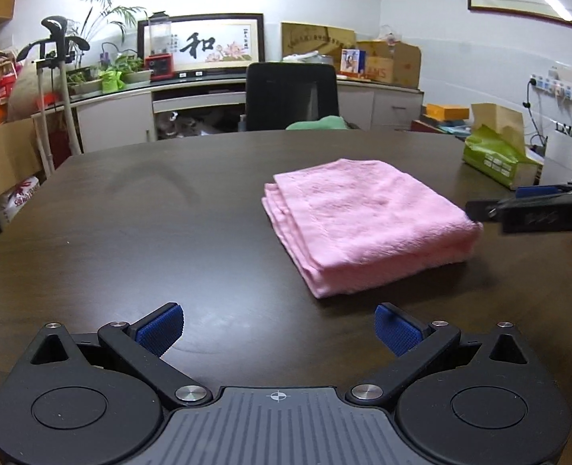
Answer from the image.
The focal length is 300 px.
The dark wooden table at (x=153, y=224) or the black chair at (x=291, y=96), which one's closer?
The dark wooden table.
Tell me how far it is between the point at (x=140, y=260) and the black chair at (x=291, y=96).
129.6 cm.
With the point at (x=176, y=215) as zero, what's the depth of the point at (x=396, y=0)?
132.9 cm.
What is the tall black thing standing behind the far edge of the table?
It looks like the back of a black chair.
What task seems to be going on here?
A piece of pink cloth seems to be getting folded or laid out on the table.
Measured from the camera, is the pink towel at (x=365, y=224) farther than the point at (x=315, y=286)? True or false?
True.
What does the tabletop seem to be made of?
Dark wood or wood-look laminate
